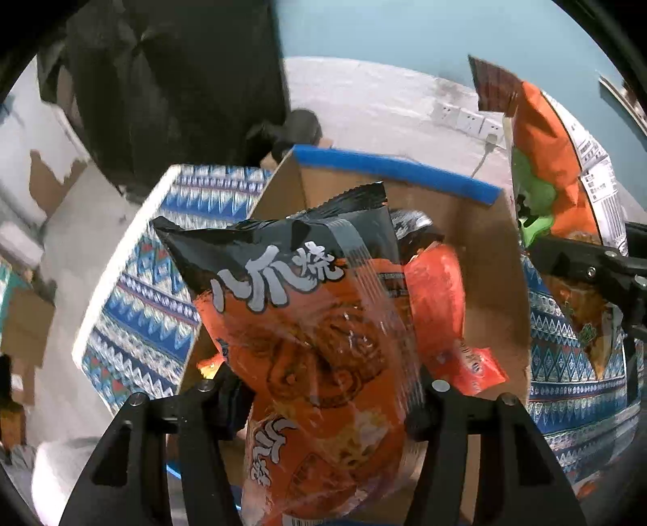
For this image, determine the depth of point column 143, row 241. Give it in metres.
0.32 metres
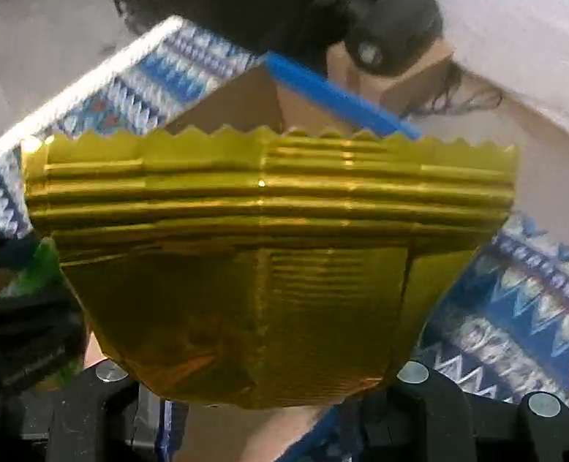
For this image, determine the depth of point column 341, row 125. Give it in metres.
0.34 metres
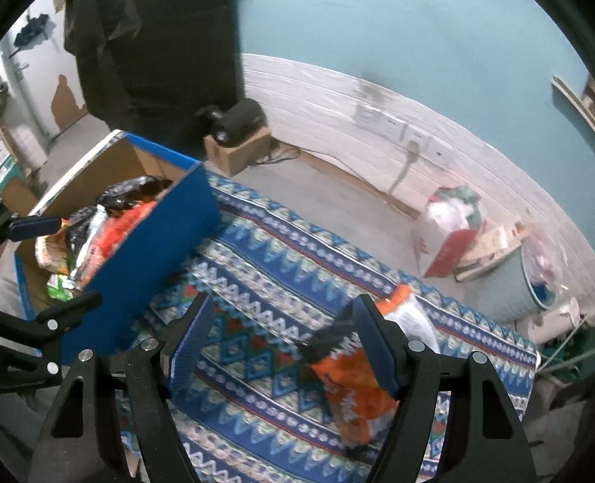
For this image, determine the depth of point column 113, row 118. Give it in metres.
0.58 metres
